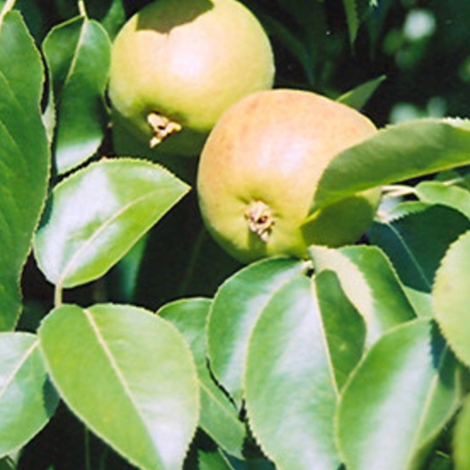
The breadth of the ripening pear at (x=280, y=176) is about 5.7 cm.
In camera coordinates, the ripening pear at (x=280, y=176) has a depth of 60.5 cm.
